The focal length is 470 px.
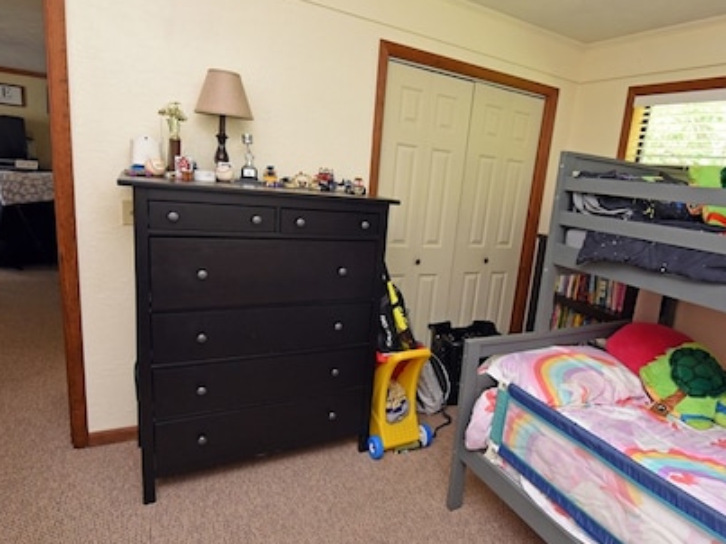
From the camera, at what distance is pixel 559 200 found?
195 centimetres

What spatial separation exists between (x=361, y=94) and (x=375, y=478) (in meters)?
1.95

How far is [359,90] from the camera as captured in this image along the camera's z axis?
2.56 meters

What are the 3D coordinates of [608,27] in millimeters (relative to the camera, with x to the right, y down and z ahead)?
(1489, -1475, 2649)

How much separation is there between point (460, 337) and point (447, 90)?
1.55 metres

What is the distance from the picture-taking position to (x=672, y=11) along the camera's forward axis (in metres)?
2.27

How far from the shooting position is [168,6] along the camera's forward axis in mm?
2199

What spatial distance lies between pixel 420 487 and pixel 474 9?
2.61m

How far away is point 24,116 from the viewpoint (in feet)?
26.7

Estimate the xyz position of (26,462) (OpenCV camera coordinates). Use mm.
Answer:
(-1425, 830, 2328)

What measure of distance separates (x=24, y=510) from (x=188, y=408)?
0.67 m

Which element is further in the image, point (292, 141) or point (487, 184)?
point (487, 184)

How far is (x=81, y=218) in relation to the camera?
2266mm

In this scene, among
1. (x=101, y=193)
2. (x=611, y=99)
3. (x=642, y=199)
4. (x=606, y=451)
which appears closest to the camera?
(x=606, y=451)

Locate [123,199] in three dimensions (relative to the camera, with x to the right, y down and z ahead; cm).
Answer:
(-102, -32, 229)

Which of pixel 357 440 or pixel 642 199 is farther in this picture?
pixel 357 440

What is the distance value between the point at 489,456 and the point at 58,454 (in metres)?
1.93

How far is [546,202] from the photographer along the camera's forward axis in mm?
3245

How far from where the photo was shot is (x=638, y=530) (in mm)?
1194

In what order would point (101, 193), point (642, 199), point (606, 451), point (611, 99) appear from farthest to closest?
point (611, 99), point (101, 193), point (642, 199), point (606, 451)

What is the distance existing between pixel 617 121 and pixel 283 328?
245cm

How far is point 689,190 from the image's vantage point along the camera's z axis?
148 cm
